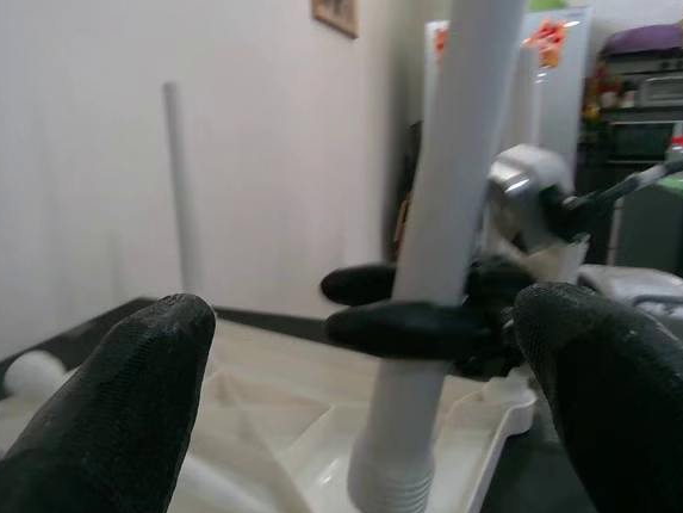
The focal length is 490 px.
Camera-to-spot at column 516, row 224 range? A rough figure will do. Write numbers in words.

Twenty-four centimetres.

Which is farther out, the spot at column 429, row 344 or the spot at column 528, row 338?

The spot at column 429, row 344.

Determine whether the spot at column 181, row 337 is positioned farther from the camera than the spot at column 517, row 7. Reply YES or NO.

NO.

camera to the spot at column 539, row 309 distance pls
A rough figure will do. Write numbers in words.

Nine centimetres.

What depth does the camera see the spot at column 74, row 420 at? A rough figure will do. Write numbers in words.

Six centimetres.

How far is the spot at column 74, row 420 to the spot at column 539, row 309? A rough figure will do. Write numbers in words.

Eight centimetres.

